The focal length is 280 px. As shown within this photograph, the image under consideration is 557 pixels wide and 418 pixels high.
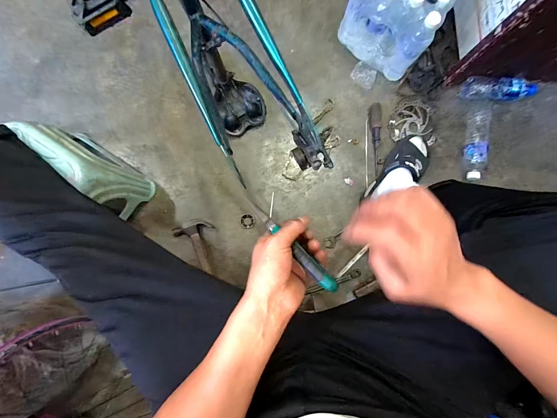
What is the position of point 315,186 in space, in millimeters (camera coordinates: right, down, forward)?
(112, -65, 824)

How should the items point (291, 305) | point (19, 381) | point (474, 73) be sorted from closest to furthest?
1. point (291, 305)
2. point (19, 381)
3. point (474, 73)

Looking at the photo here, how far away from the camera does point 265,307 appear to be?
0.305 metres

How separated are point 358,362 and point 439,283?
0.187 meters

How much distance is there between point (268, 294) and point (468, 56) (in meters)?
0.836

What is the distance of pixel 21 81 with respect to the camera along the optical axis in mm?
830

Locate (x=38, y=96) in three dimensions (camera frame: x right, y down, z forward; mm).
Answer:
(-682, -317, 829)

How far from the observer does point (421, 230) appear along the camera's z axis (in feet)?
0.786

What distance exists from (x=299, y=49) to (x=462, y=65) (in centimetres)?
46.7

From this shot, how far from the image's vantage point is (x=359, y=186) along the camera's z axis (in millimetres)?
821

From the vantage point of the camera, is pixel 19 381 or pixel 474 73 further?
pixel 474 73

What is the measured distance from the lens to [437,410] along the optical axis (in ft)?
1.087

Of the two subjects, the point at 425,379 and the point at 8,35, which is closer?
the point at 425,379

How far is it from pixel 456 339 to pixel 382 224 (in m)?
0.251

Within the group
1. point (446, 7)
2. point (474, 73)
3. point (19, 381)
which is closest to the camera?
point (19, 381)

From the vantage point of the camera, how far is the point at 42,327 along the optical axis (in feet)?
1.819

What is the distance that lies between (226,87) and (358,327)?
668mm

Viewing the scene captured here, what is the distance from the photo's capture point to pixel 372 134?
827 mm

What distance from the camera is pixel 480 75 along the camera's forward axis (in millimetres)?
823

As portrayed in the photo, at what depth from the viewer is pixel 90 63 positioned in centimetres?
85.2

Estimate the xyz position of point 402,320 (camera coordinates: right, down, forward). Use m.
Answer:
(0.181, 0.163, 0.387)

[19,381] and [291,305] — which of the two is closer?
[291,305]

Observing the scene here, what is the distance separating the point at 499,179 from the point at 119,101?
118.7cm
